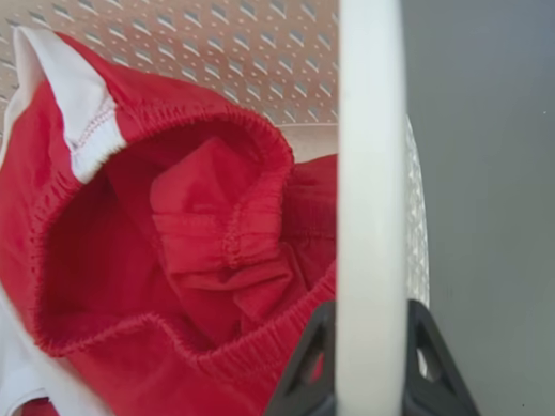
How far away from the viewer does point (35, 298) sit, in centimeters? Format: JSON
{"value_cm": 18.4}
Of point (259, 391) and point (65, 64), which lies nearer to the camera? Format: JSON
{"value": "point (259, 391)"}
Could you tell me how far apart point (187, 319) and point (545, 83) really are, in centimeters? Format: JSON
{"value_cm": 20.1}
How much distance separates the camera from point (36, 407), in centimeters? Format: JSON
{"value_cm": 22.2}
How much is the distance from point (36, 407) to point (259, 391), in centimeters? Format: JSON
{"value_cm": 10.9}
